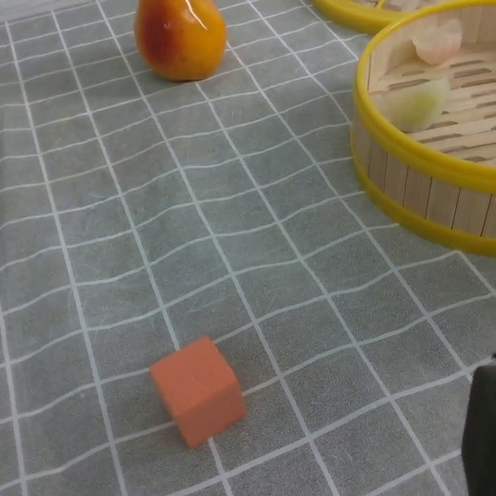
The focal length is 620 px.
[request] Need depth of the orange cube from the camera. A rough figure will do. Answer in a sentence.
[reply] The depth of the orange cube is 32 cm.
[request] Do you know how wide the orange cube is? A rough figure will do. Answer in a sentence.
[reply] To grasp the orange cube, the gripper must open about 4 cm.
